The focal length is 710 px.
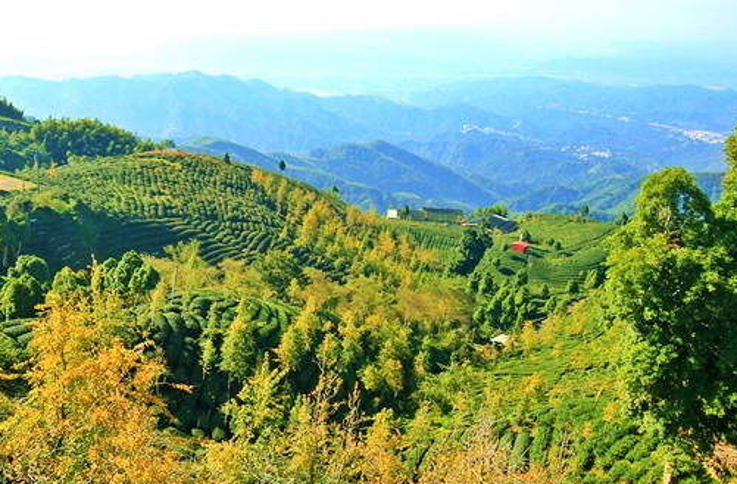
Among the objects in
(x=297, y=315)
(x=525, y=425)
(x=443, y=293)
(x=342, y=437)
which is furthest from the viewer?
(x=443, y=293)

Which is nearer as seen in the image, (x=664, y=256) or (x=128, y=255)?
(x=664, y=256)

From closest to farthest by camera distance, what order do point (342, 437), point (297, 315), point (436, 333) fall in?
point (342, 437) → point (297, 315) → point (436, 333)

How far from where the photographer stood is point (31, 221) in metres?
70.0

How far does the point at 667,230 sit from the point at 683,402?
518 cm

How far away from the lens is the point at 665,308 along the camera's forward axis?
2232cm

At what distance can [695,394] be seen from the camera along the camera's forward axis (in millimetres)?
22659

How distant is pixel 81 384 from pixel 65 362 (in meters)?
1.91

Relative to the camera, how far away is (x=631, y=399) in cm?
2338

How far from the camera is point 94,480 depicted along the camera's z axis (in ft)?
53.8

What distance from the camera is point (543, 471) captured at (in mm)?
21426

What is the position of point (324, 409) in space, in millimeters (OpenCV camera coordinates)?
(-1378, 5175, 21578)

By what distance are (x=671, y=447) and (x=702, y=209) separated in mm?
7512

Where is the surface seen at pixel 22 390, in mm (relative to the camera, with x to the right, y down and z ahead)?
(-14629, 6216, 27593)

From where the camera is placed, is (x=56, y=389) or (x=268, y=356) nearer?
(x=56, y=389)

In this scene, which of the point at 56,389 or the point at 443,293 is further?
the point at 443,293

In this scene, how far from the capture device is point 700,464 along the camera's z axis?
24673 mm

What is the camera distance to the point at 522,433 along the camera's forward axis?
32.8m

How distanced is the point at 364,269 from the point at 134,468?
56.7 metres

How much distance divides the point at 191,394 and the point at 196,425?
2.00 metres

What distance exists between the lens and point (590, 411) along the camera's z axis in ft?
105

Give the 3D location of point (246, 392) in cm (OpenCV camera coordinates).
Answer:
(-477, 586, 2698)

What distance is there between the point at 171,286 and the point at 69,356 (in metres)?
32.9
